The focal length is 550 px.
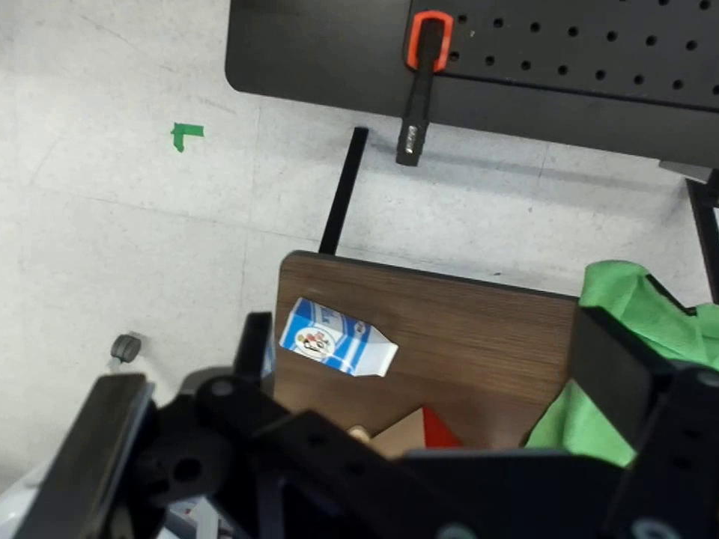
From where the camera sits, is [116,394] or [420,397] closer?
[116,394]

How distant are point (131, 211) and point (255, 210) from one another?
33.9cm

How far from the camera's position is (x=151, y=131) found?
1319mm

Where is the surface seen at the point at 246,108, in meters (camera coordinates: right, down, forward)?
(-0.262, -0.372, 1.264)

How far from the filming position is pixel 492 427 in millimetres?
569

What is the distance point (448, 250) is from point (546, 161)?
0.29 m

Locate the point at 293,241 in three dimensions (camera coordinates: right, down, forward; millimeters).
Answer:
(-166, -70, 1360)

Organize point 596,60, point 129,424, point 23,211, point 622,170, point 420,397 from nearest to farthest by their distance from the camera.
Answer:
point 129,424 < point 596,60 < point 420,397 < point 622,170 < point 23,211

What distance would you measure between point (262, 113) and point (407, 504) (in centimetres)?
127.0

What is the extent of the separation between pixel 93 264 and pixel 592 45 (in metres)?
1.40

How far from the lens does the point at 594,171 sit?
120.1cm

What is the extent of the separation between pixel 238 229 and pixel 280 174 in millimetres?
184

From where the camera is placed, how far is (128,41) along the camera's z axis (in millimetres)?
1253

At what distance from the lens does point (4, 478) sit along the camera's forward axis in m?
1.84

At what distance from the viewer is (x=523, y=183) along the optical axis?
122.8cm

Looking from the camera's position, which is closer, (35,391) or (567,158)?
(567,158)

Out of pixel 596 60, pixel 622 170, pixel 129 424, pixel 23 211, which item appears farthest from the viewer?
pixel 23 211

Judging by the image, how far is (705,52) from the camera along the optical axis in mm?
406

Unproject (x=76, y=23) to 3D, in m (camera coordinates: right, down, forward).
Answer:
(-0.664, -0.576, 1.260)

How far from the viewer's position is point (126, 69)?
127.7cm

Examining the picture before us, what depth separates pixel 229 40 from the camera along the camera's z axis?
0.46 metres

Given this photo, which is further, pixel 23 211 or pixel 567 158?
pixel 23 211

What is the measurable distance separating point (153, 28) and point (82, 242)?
0.60m
